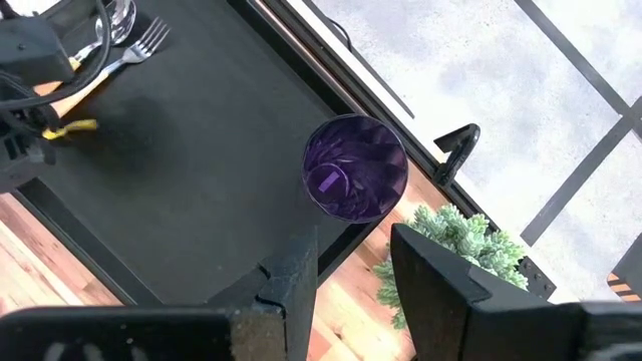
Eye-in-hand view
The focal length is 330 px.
### Scanning this image right to left, as in Arabic, would you reach the fork seen at (138, 51) after or before the centre?
after

### If something is placed just left of the plant seen at (489, 250) in the picture, is it on the side of the plant seen at (489, 250) that faces the fork seen at (138, 51)?
yes

### If the two vertical halves of the frame changed places, would the plant seen at (489, 250) be found to the right of the centre line?
no

